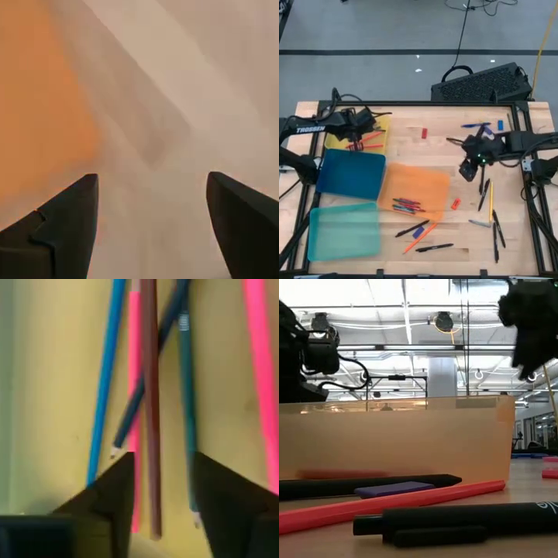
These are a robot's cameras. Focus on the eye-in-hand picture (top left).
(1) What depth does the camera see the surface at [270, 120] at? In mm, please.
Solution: 237
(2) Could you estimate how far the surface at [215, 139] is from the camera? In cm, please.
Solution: 24.2
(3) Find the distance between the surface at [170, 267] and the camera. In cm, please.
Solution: 23.9
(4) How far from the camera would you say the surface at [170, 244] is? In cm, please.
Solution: 24.0
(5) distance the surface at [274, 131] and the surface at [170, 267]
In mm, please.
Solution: 134
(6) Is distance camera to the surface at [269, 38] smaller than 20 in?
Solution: Yes
